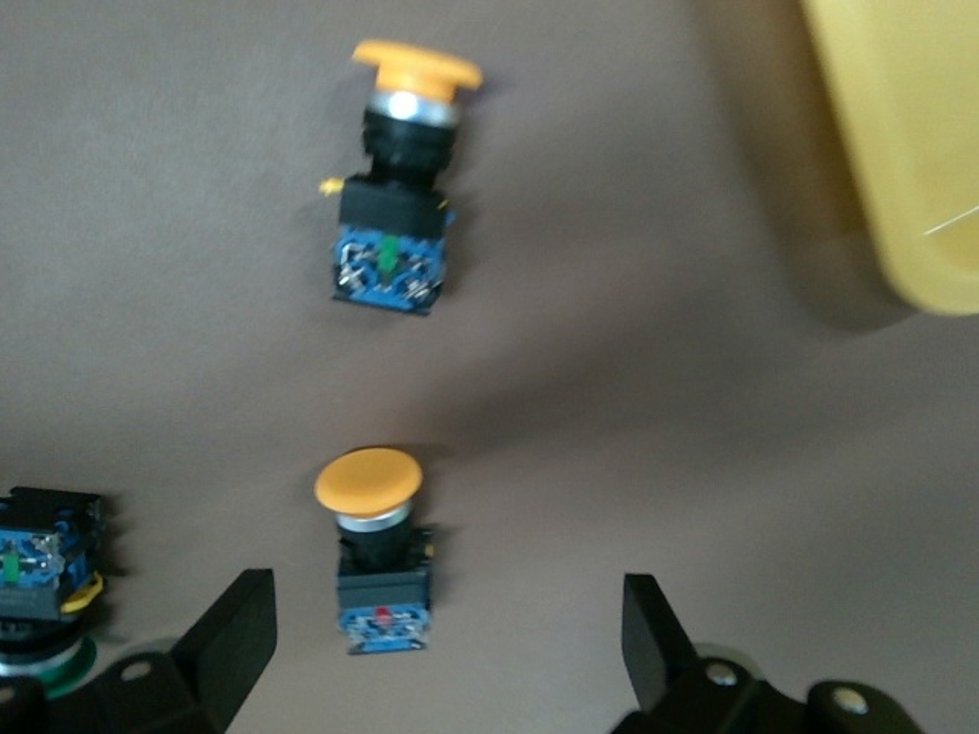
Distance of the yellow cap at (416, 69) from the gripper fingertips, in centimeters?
14.6 cm.
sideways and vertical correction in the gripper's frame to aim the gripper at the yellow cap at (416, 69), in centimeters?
Left 1.1 cm, then up 14.4 cm.
